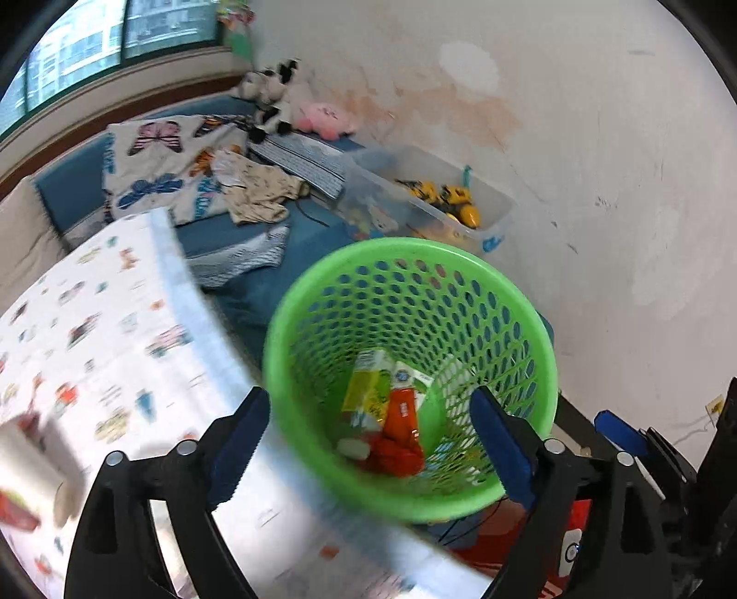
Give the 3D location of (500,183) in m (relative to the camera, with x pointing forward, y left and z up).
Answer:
(0.695, -0.385, 0.377)

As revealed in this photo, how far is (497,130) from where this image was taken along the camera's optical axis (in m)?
0.607

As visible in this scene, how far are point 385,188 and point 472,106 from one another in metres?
0.397

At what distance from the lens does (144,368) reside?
0.663ft

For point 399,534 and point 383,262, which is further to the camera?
point 383,262

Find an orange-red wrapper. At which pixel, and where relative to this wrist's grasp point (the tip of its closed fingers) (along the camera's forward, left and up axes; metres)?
[401, 429], offset (0.235, -0.047, -0.124)

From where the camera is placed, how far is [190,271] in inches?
11.13

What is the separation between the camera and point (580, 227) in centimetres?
59.0

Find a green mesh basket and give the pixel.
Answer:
(295, 322)

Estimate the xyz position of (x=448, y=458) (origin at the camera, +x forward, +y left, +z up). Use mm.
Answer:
(317, -103, -183)

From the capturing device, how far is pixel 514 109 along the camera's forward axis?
534 mm

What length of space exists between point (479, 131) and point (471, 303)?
0.631 meters

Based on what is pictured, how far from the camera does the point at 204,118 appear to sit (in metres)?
0.747

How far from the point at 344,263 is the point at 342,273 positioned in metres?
0.011

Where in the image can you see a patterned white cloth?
(115,349)

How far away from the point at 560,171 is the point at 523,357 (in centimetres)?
61.1

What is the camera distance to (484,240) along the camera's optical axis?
592mm

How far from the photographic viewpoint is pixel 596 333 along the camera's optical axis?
68.5 cm

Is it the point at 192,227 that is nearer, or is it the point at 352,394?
the point at 352,394

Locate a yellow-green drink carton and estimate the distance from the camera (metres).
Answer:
(366, 387), 0.358 metres

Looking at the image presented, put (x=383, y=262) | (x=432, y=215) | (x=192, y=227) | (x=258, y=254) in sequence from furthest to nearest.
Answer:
(x=192, y=227), (x=258, y=254), (x=432, y=215), (x=383, y=262)
